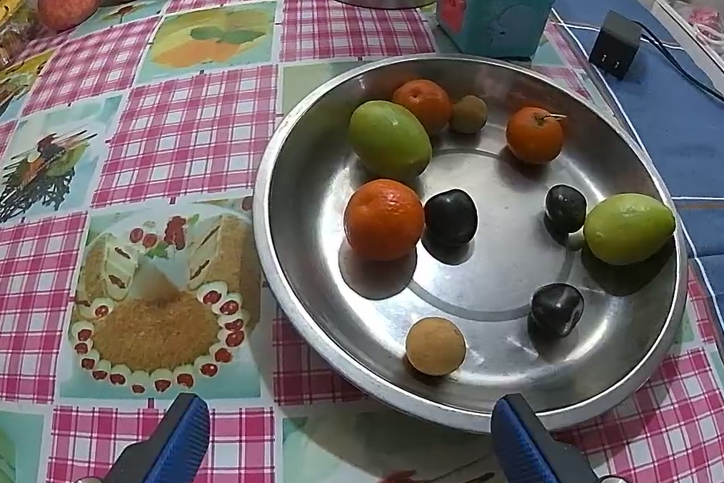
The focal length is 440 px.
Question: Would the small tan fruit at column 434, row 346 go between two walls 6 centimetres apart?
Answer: yes

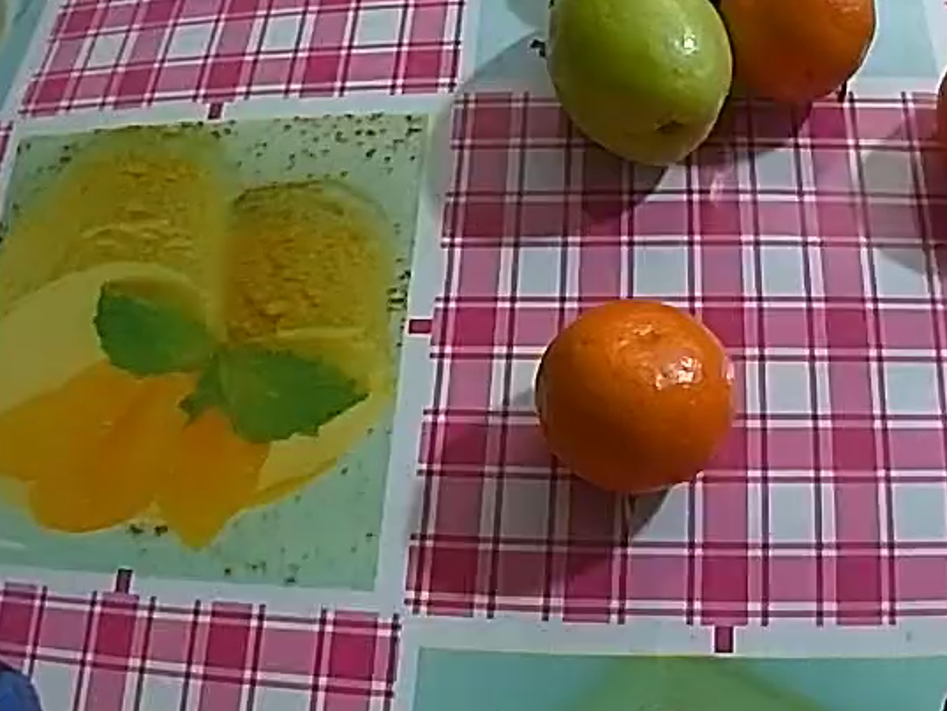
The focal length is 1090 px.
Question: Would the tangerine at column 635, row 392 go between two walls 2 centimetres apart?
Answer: no

